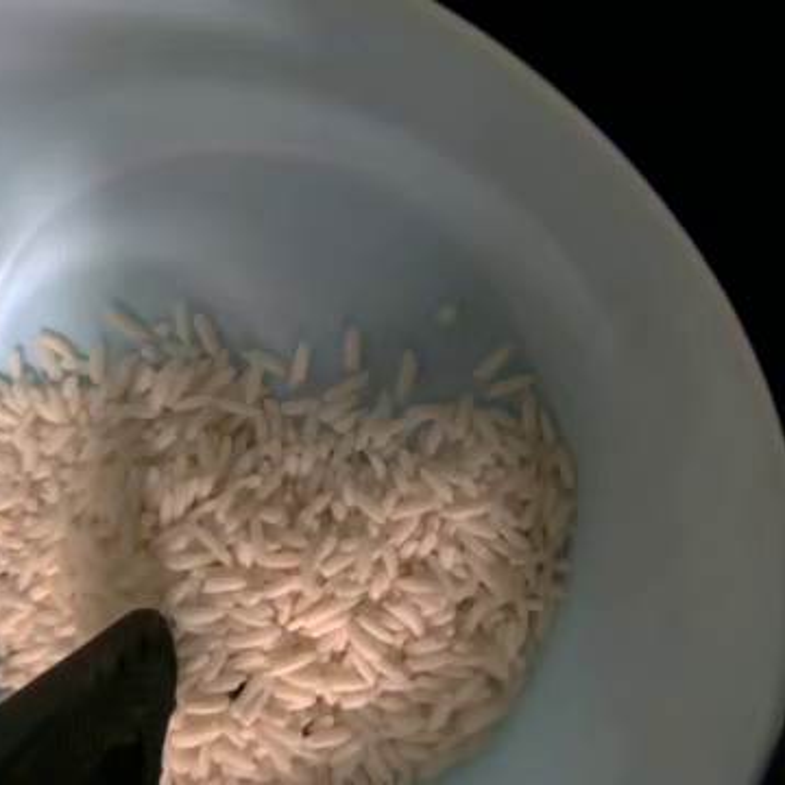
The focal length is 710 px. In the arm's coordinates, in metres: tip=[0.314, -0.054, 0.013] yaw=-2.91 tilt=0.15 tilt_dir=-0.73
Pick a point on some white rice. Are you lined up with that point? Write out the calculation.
White rice: pixel (339, 548)
Spot straight below the gripper: (403, 634)
Gap right in the image ≈ -0.009 m
Gap up in the image ≈ 0.011 m
Image right, in the arm's axes = (cos(yaw), sin(yaw)) = (cos(-2.91), sin(-2.91)) = (-0.973, -0.230)
Image up, in the arm's axes = (-sin(yaw), cos(yaw)) = (0.230, -0.973)
Move = gap right × image right + gap up × image up = -0.009 × (-0.973, -0.230) + 0.011 × (0.230, -0.973) = (0.011, -0.009) m
New position = tip + move = (0.314, -0.054) + (0.011, -0.009) = (0.325, -0.063) m
Length of the move = √(0.011² + (-0.009)²) = 0.014 m
Lined up (within 0.02 m)? 0.014 < 0.02, so yes
